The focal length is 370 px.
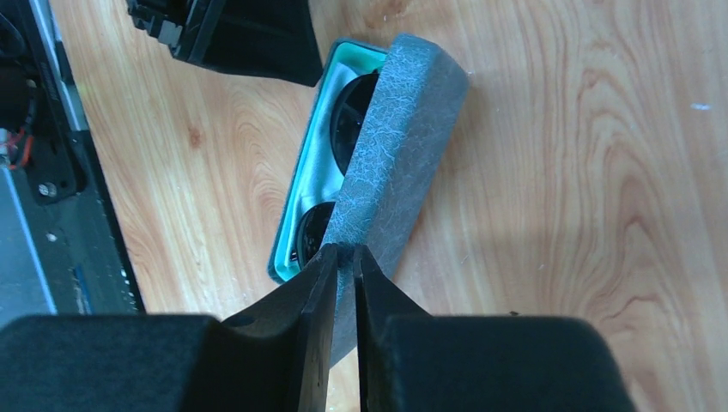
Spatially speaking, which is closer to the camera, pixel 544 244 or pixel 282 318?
pixel 282 318

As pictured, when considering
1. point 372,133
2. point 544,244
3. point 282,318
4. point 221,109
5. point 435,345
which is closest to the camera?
point 435,345

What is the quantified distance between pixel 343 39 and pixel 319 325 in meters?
0.170

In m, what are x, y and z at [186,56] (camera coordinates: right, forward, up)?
(-0.070, 0.148, 0.059)

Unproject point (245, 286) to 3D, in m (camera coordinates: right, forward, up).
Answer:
(-0.089, 0.283, -0.063)

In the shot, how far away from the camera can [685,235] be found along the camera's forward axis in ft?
0.572

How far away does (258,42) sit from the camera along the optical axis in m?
0.173

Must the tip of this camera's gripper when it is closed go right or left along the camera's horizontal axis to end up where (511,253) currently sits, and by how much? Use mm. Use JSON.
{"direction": "right", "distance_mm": 90}

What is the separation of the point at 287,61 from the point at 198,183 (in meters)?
0.143

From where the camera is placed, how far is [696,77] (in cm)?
16.4

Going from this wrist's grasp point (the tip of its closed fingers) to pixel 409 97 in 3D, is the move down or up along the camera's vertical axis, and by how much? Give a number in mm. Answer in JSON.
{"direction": "up", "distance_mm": 58}

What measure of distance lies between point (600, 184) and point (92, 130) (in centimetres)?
38.8

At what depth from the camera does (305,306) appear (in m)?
0.083

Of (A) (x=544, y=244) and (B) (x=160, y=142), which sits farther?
(B) (x=160, y=142)

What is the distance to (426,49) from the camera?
131mm

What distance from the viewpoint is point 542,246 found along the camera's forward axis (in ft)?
0.654

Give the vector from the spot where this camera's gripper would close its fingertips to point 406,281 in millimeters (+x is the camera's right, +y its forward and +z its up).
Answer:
(35, 83, -30)

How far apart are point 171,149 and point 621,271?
1.024 ft

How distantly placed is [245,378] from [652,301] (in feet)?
0.698

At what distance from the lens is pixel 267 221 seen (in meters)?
0.266

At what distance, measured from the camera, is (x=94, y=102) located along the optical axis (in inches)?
12.51

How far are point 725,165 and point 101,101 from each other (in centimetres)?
42.1

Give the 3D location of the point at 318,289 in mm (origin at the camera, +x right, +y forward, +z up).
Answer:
(-11, 97, -23)

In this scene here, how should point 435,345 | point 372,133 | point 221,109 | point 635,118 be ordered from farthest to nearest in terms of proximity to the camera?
1. point 221,109
2. point 635,118
3. point 372,133
4. point 435,345

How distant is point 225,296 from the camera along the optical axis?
29.3cm

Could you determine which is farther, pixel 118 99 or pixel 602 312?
pixel 118 99

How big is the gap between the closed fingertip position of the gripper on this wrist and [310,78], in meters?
0.107
